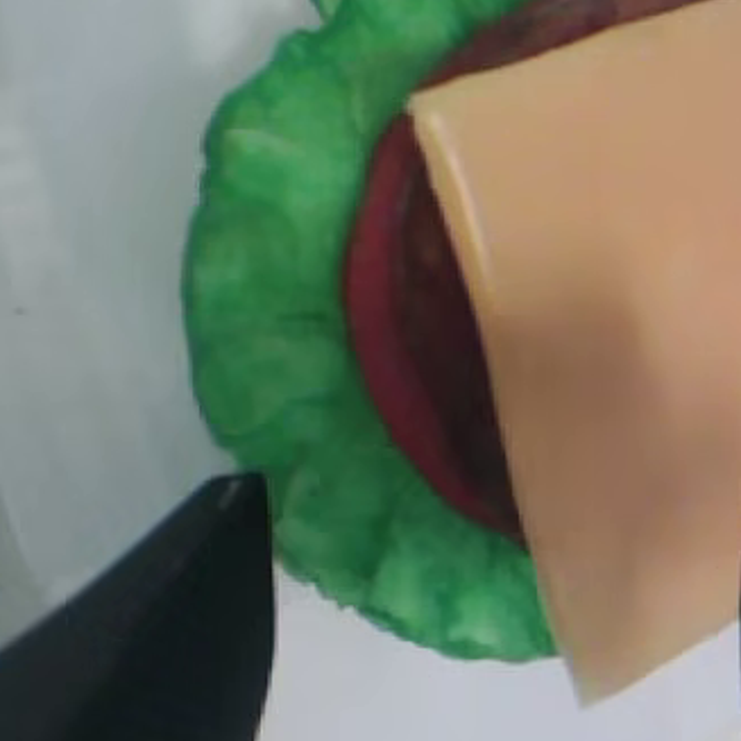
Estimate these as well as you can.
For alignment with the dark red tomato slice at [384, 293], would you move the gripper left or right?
left
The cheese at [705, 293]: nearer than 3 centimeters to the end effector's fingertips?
no
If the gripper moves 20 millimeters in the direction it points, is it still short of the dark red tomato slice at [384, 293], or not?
yes
